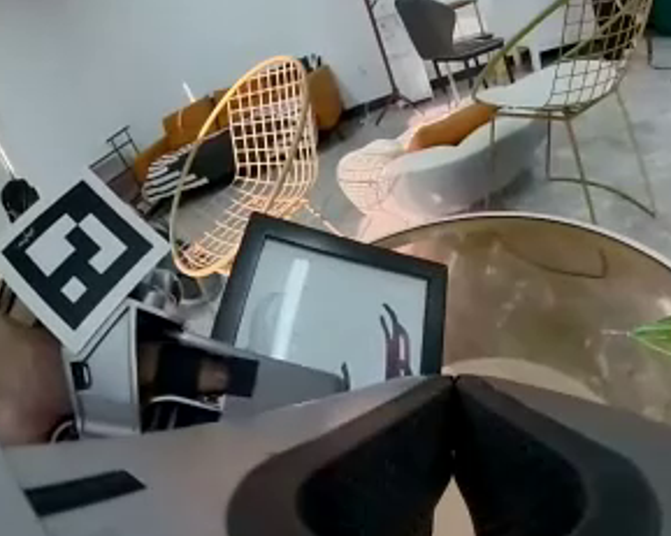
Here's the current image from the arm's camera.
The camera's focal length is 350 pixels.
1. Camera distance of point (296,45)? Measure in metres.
2.671
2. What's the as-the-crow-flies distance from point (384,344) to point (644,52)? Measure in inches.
118.0
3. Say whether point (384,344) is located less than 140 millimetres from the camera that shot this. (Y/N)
N
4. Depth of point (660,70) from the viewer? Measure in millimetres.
1301
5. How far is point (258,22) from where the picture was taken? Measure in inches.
101.8
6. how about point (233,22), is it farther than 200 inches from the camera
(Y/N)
N
